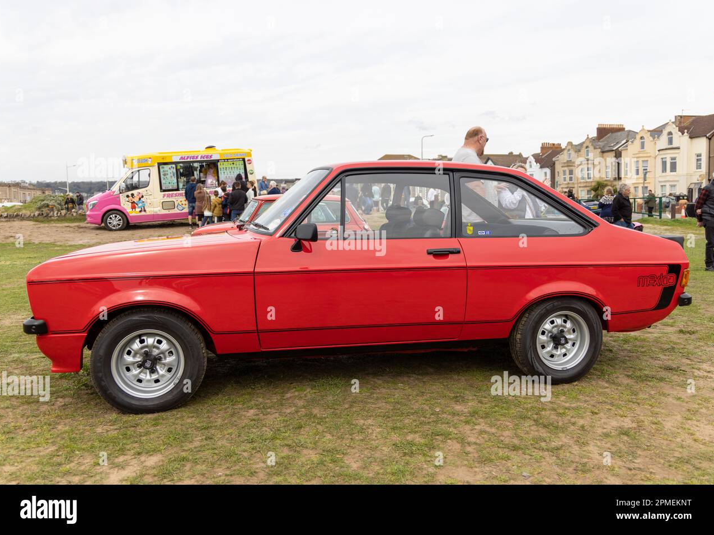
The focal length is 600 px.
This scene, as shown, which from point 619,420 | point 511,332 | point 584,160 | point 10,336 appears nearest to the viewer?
point 619,420

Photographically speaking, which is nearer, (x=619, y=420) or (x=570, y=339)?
(x=619, y=420)

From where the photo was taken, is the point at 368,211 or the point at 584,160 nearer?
the point at 368,211

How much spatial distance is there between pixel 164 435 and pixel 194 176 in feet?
72.5

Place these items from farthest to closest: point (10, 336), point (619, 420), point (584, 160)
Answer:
point (584, 160) > point (10, 336) > point (619, 420)

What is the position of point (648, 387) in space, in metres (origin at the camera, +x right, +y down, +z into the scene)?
(2.30, 0.95, 4.75)

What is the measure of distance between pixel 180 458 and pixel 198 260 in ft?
4.50

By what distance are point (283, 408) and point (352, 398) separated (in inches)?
21.2

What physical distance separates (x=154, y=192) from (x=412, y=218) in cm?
2225

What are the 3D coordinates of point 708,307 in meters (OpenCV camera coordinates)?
(4.58, 0.52, 7.84)

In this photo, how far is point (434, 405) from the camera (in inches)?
173

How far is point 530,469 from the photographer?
337 cm

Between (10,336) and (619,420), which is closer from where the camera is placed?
(619,420)

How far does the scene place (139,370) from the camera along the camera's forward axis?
13.9 feet

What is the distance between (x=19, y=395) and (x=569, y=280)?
4.40 m

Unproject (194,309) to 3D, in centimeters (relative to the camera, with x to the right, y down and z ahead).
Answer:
(-114, 29, 420)

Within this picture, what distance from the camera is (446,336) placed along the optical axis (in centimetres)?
468

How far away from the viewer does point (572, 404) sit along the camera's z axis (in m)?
4.38

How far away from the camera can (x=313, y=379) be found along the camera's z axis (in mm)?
5015

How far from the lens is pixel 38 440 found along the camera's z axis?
12.6 feet

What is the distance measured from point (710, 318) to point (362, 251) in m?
5.04

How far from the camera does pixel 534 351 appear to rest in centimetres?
473

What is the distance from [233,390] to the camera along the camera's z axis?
4.76 metres
